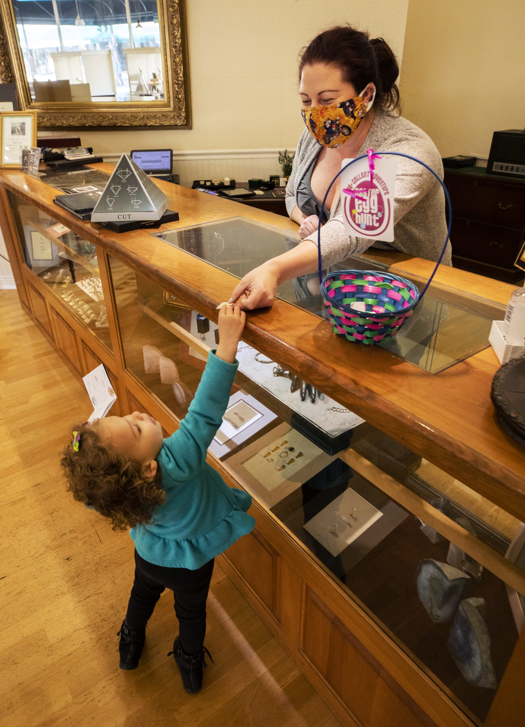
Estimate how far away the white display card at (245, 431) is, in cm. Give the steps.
Edge pixels: (209, 450), (266, 407)
Physical span ≈ 23.7 cm
Span in pixels = √((266 − 209)² + (450 − 407)²) = 71 px
Focal length ≈ 470 px
Distance from the camera = focal length × physical span ÷ span in pixels = 470 × 23.7 ÷ 71 = 156.9 cm
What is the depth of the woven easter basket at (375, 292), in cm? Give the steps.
Edge pixels: (372, 148), (372, 343)
Physical span ≈ 37.5 cm
Span in pixels = 343 − 148 = 195 px
Distance from the camera = focal length × physical span ÷ span in pixels = 470 × 37.5 ÷ 195 = 90.4 cm
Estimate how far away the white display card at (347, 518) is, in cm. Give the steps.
Edge pixels: (318, 542), (366, 500)
Physical span ≈ 17.0 cm
Span in pixels = √((366 − 318)² + (542 − 500)²) = 64 px
Distance from the camera = focal length × physical span ÷ span in pixels = 470 × 17.0 ÷ 64 = 124.8 cm
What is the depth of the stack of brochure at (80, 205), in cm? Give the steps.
Edge pixels: (53, 200), (101, 195)
Physical span ≈ 18.9 cm
Span in pixels = √((101 − 53)² + (200 − 195)²) = 48 px
Distance from the camera = focal length × physical span ÷ span in pixels = 470 × 18.9 ÷ 48 = 185.1 cm
